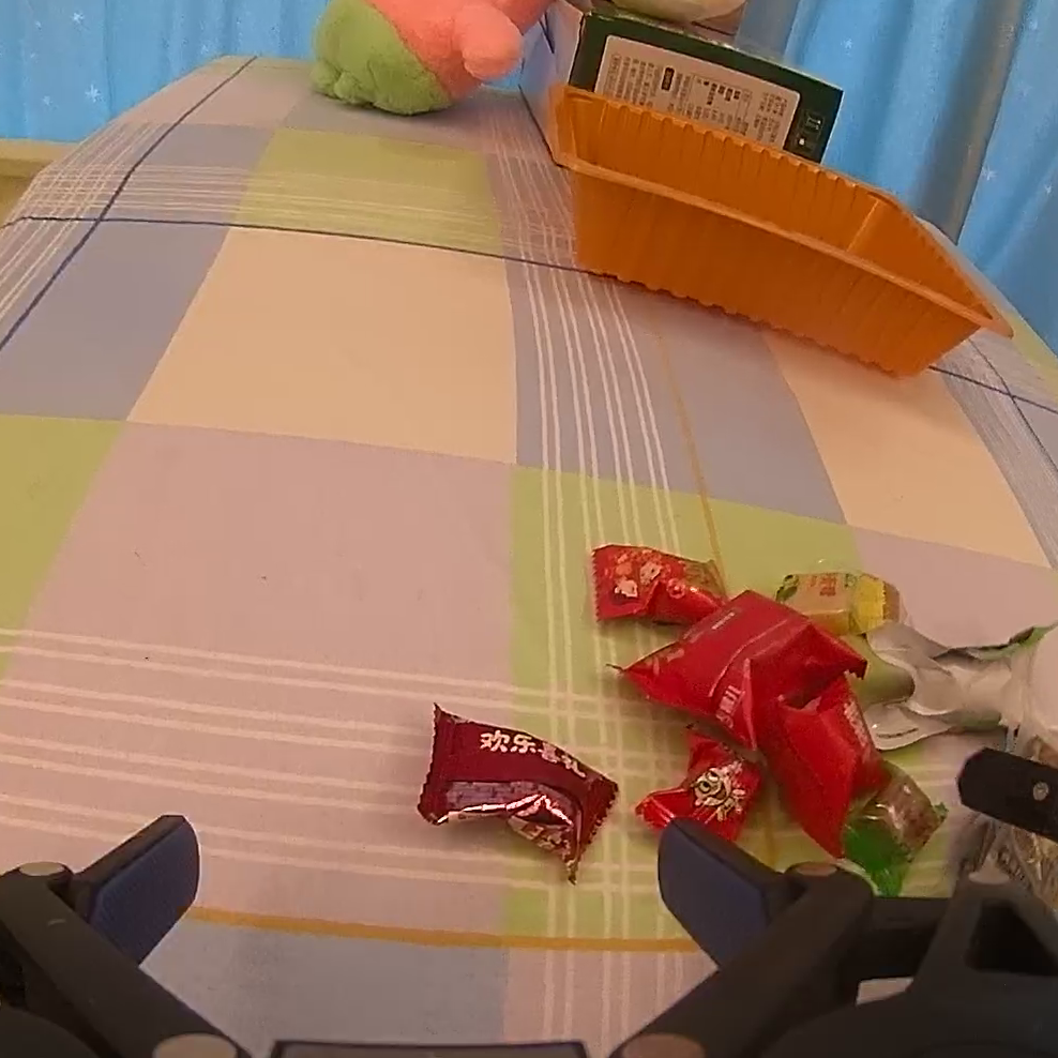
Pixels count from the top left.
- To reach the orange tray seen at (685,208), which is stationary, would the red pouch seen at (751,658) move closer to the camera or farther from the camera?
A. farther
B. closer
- A
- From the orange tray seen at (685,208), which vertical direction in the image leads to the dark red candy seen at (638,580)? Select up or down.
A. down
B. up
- A
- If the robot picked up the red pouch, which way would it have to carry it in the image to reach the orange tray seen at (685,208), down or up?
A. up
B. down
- A
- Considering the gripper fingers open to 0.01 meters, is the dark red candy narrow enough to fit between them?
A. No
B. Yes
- A
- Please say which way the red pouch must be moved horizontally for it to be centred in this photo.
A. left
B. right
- A
